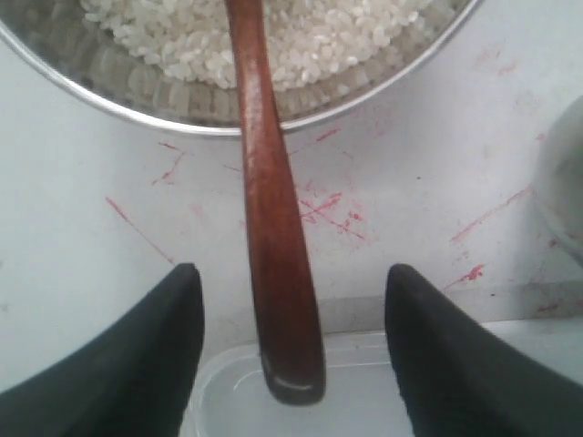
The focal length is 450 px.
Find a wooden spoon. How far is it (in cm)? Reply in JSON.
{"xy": [286, 307], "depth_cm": 10.0}
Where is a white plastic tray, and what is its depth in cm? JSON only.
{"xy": [231, 404], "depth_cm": 20.0}
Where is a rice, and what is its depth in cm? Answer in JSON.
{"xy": [197, 56], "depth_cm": 13.0}
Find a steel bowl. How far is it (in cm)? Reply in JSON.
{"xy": [77, 55], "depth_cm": 11.4}
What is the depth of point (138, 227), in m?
0.185
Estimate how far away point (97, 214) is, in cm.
18.5
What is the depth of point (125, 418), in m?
0.072
